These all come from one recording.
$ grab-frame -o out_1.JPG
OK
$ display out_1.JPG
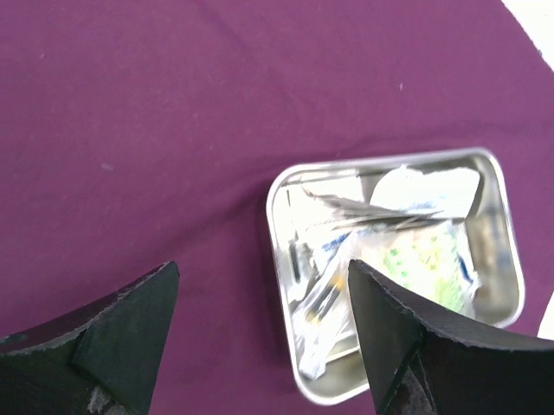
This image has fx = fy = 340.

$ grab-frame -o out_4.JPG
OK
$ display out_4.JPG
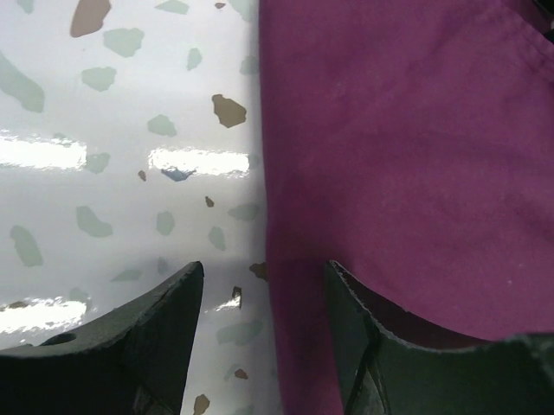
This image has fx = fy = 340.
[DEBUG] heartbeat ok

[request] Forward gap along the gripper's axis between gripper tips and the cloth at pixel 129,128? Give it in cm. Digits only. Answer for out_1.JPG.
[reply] 11.0
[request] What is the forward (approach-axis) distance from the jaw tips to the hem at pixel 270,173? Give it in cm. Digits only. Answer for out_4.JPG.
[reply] 4.7
